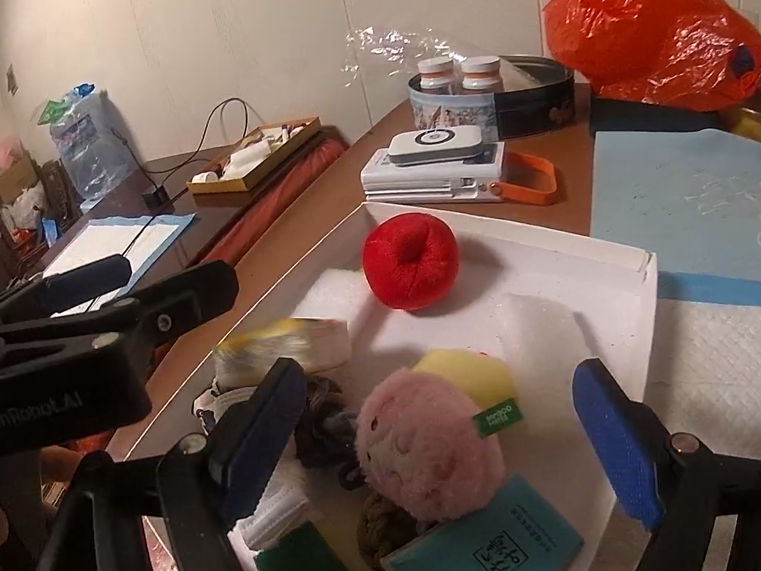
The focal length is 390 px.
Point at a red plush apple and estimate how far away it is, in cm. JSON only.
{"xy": [409, 257], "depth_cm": 26.6}
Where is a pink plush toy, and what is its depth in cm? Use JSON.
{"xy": [423, 453], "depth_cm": 13.7}
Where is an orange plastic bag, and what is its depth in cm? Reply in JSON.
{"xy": [639, 23], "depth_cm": 37.5}
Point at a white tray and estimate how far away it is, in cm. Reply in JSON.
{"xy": [603, 280], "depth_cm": 27.1}
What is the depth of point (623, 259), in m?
0.25
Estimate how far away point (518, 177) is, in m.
0.41
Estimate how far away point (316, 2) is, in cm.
68.8
